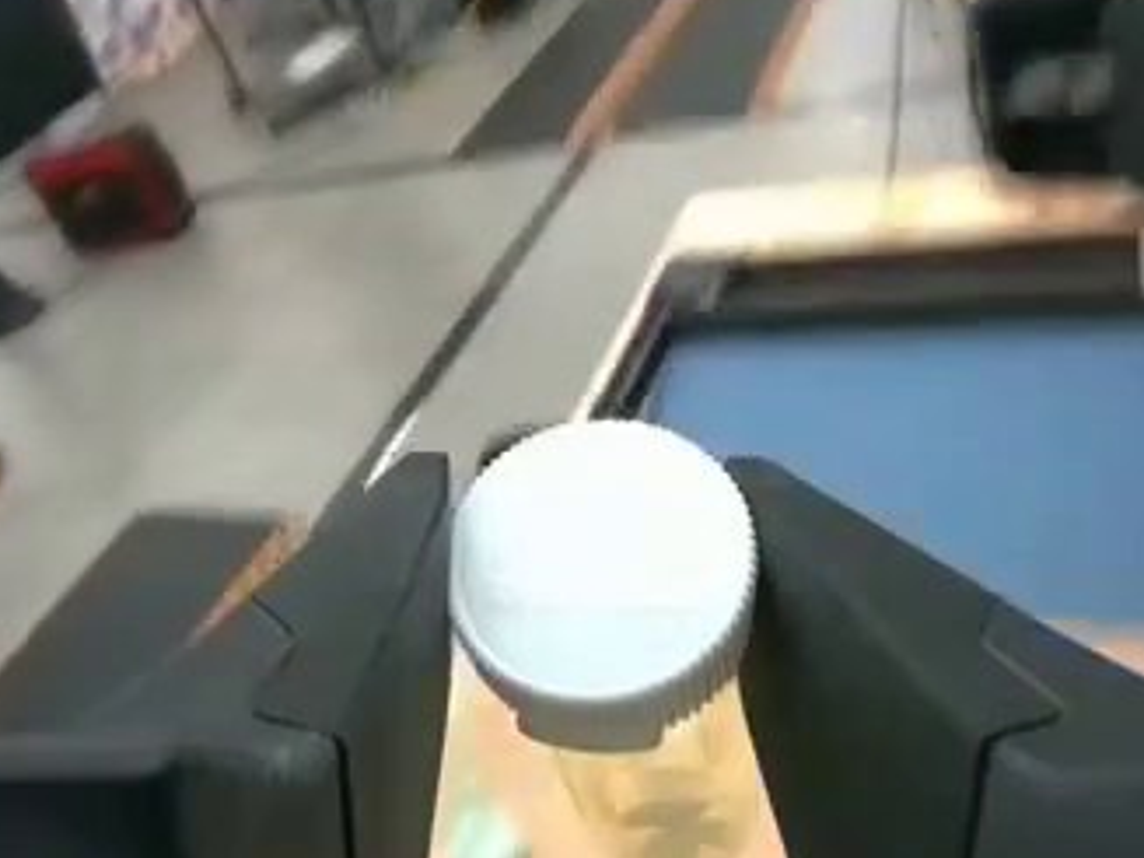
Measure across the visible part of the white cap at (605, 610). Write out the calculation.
Real size ≈ 2.6 cm
Edge pixels: (605, 421), (605, 751)
Size in the image = 751 − 421 = 330 px
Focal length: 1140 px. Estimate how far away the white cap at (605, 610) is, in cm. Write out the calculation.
Distance = focal length × real size ÷ size in the image = 1140 × 2.6 ÷ 330 = 9.0 cm
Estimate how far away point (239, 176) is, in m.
3.996
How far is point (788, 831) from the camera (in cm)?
8.6
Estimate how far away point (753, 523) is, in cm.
9.2
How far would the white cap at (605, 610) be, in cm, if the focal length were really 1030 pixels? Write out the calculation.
Distance = focal length × real size ÷ size in the image = 1030 × 2.6 ÷ 330 = 8.1 cm
